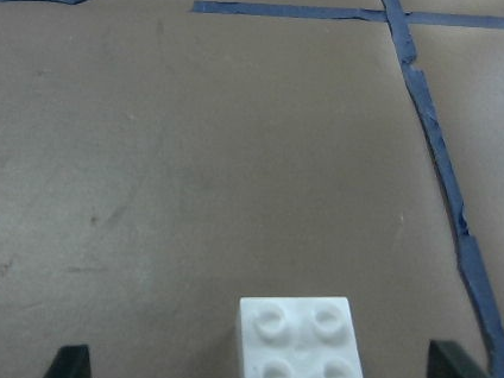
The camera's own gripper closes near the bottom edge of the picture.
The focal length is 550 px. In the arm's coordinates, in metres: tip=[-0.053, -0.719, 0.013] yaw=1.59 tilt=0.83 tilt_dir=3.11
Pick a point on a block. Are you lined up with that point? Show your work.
Block: pixel (301, 377)
Going straight down, the gripper lands at: (257, 360)
Gap right in the image ≈ 0.010 m
Gap up in the image ≈ -0.010 m
Image right, in the arm's axes = (cos(yaw), sin(yaw)) = (cos(1.59), sin(1.59)) = (-0.019, 1.000)
Image up, in the arm's axes = (-sin(yaw), cos(yaw)) = (-1.000, -0.019)
Move = gap right × image right + gap up × image up = 0.010 × (-0.019, 1.000) + (-0.010) × (-1.000, -0.019) = (0.010, 0.010) m
Goal = tip + move = (-0.053, -0.719) + (0.010, 0.010) = (-0.043, -0.709) m
Distance to move = √(0.010² + 0.010²) = 0.014 m
Lined up (within 0.02 m)? 0.014 < 0.02, so yes
